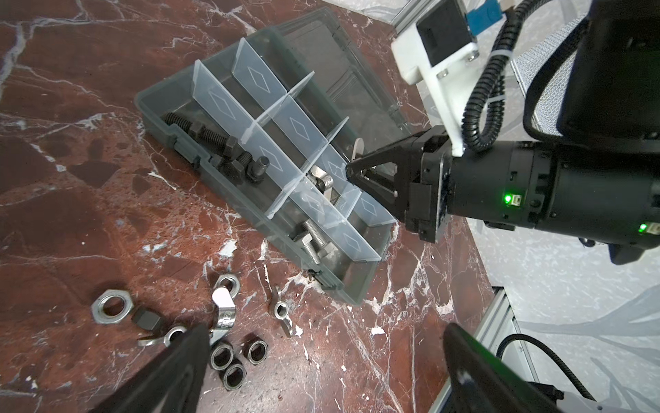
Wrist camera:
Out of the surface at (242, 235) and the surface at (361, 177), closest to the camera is the surface at (361, 177).
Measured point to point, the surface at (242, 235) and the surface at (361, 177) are 14.9 cm apart.
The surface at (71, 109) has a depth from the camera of 20.6 cm.
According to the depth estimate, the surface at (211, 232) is 24.8 cm from the camera.
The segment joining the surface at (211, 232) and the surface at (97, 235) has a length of 8.8 cm.
